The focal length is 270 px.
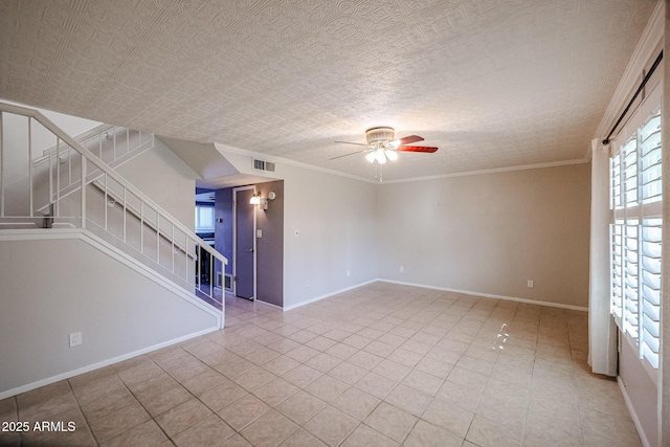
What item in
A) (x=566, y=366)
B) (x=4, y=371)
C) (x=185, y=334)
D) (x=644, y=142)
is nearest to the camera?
(x=644, y=142)

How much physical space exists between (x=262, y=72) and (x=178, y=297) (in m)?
2.97

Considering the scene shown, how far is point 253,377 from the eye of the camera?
8.86 ft

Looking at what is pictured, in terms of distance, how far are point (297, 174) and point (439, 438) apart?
4.19 metres

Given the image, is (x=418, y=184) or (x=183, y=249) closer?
(x=183, y=249)

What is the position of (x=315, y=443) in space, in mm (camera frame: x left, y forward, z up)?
(136, 1889, -1544)

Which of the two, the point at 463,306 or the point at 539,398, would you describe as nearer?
the point at 539,398

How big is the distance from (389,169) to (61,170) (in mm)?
5228

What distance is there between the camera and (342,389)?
8.23ft

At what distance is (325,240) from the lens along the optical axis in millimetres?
5602

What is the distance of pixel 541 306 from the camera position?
194 inches

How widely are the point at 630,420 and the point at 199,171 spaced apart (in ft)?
19.3

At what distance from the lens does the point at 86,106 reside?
8.45 feet

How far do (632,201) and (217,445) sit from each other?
3.48 meters

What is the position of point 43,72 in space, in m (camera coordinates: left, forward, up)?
(2.18, 2.01, 1.13)

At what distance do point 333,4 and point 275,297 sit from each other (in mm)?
4483

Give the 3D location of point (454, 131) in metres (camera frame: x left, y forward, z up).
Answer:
(-1.44, 3.23, 1.10)

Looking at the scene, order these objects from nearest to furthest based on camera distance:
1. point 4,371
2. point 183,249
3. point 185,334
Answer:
point 4,371 → point 185,334 → point 183,249

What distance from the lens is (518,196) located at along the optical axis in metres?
5.19

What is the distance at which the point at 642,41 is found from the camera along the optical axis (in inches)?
62.7

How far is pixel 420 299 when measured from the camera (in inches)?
213

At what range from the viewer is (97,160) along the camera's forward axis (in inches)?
109
